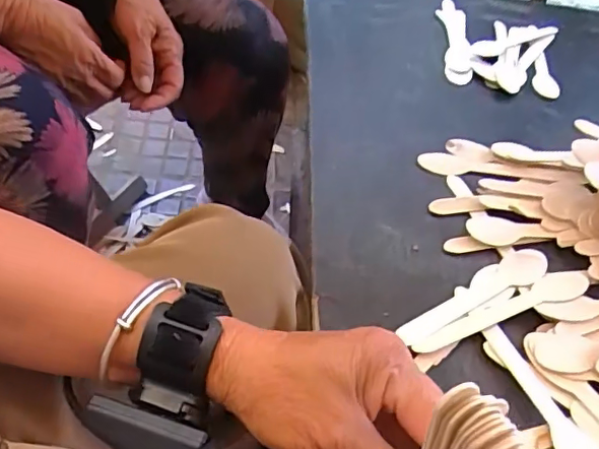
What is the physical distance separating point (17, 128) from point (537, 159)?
0.47 m

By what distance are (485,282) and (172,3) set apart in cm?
47.1

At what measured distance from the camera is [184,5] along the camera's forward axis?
0.66m

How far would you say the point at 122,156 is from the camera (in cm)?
119.6

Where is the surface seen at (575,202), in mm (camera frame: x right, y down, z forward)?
(244, -18, 521)

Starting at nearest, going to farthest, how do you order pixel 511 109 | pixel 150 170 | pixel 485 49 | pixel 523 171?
pixel 523 171 → pixel 511 109 → pixel 485 49 → pixel 150 170

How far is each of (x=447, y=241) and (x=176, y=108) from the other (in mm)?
434

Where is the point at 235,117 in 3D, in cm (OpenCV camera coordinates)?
(-8.3, -13.5, 72.9)

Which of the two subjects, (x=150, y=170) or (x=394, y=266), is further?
(x=150, y=170)

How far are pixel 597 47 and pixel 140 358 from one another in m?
0.75

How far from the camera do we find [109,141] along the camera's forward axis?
121.0cm

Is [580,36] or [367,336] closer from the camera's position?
[367,336]

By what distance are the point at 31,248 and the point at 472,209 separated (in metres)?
0.36

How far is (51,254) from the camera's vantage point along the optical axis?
300 millimetres

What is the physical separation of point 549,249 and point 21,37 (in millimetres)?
551

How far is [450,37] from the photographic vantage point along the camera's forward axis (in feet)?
2.40

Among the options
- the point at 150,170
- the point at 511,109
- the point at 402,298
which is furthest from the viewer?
the point at 150,170

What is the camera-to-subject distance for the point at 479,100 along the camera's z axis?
63.9 centimetres

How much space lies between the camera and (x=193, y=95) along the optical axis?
71.9 cm

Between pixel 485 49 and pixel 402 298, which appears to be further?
pixel 485 49

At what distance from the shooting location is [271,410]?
25.8cm

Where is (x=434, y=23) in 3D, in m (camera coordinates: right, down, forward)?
(0.172, -0.257, 0.763)

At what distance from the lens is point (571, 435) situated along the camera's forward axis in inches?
14.38
